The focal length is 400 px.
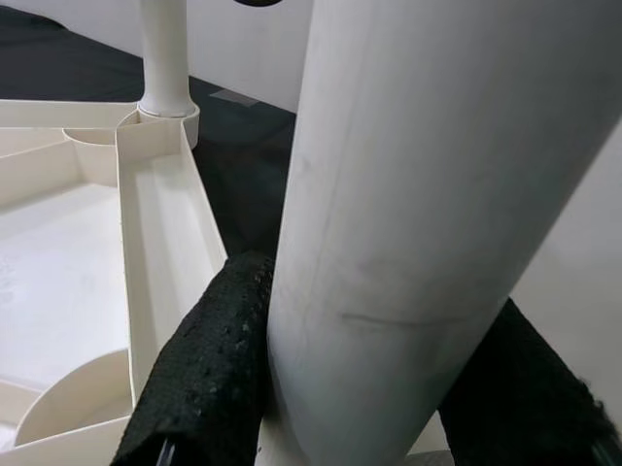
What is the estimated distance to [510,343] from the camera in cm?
6.4

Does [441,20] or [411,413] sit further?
[411,413]

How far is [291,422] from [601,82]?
67mm

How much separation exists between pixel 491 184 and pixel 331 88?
25 millimetres

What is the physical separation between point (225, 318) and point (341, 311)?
0.83 inches

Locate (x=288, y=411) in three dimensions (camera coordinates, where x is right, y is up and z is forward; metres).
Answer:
(-0.005, -0.031, 0.067)

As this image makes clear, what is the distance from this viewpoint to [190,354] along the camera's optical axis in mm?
59

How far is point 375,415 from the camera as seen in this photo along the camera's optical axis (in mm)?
62

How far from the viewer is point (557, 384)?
59 mm

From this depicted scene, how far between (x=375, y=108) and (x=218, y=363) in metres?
0.042

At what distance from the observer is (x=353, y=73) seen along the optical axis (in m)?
0.050

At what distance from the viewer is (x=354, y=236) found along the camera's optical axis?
0.052m

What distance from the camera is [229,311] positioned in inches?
2.60

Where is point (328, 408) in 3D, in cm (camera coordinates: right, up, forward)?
(0.2, -2.8, 6.2)

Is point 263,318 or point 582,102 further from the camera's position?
point 263,318

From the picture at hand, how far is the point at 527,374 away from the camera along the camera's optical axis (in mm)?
60

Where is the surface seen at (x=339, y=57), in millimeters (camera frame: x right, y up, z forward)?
(3, 23, 51)

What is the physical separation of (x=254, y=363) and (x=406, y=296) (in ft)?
0.088

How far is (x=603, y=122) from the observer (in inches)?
1.91

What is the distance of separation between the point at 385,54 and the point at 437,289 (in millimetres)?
31
